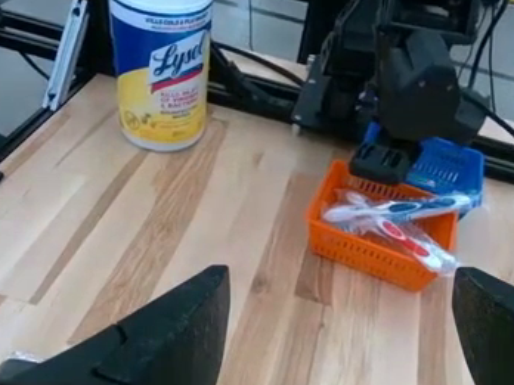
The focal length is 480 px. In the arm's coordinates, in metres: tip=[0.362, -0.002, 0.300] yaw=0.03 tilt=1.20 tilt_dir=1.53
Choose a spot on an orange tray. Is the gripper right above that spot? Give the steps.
Orange tray: pixel (374, 258)
Going straight down, the gripper lands: below the picture
Error right in the picture ~ 0.118 m
Error up in the picture ~ 0.258 m
Picture right, in the arm's axes = (cos(yaw), sin(yaw)) = (cos(0.03), sin(0.03)) = (1.000, 0.030)
Picture up, in the arm's axes = (-sin(yaw), cos(yaw)) = (-0.030, 1.000)
Move = error right * picture right + error up * picture up = 0.118 * (1.000, 0.030) + 0.258 * (-0.030, 1.000) = (0.110, 0.262) m
Target = tip + move = (0.362, -0.002) + (0.110, 0.262) = (0.472, 0.260) m
Distance to move = sqrt(0.110**2 + 0.262**2) = 0.284 m
Lined up (within 0.02 m)? 0.284 >= 0.02, so no
